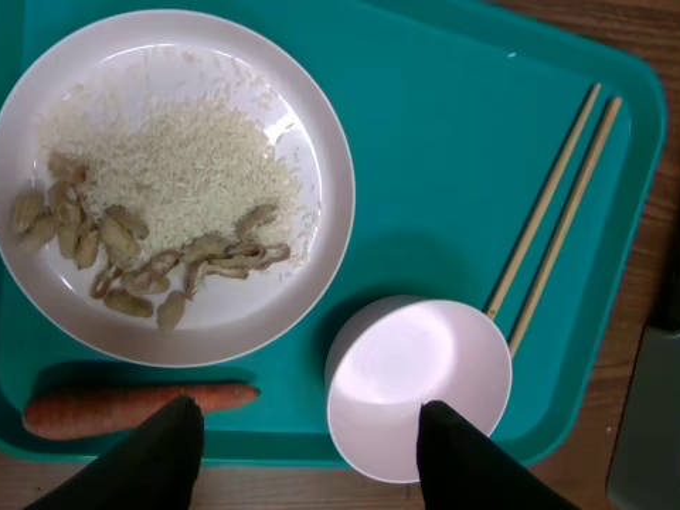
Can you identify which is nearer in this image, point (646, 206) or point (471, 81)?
point (471, 81)

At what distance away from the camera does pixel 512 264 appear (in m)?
0.33

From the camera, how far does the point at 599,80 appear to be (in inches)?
12.53

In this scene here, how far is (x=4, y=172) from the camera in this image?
21.1 cm

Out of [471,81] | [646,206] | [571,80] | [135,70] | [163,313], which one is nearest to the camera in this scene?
[135,70]

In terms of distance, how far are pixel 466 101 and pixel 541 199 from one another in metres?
0.09

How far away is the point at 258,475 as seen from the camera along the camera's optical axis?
0.31m

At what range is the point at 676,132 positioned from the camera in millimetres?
353

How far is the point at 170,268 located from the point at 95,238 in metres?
0.04

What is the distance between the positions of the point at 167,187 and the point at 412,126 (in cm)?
15.1

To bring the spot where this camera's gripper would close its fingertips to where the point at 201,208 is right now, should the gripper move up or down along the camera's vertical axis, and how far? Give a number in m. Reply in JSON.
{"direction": "up", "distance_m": 0.058}

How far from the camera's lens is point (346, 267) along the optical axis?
0.963 ft

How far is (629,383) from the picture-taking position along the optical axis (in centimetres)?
39.8

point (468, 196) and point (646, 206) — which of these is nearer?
point (468, 196)

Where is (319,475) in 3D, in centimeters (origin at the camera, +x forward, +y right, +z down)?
(32.5, -1.5, 15.6)

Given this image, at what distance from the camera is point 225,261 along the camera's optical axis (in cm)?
25.5

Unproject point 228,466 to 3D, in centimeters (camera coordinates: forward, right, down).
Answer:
(30.2, -7.4, 14.1)

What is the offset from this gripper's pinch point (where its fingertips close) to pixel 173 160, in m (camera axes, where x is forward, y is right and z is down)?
(0.141, -0.081, -0.083)

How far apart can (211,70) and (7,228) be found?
130mm

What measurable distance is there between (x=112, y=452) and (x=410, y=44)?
0.27 meters

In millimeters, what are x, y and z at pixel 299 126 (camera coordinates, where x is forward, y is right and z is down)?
(257, -23, -72)

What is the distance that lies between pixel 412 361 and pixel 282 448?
10.3 centimetres

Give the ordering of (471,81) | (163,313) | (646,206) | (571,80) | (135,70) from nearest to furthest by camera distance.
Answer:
(135,70) < (163,313) < (471,81) < (571,80) < (646,206)

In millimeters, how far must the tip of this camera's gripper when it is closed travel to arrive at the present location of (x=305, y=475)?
257

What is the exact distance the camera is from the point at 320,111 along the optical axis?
248 millimetres

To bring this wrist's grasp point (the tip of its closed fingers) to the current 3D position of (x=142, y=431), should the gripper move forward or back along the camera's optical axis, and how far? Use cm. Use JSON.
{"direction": "back", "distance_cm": 2.2}
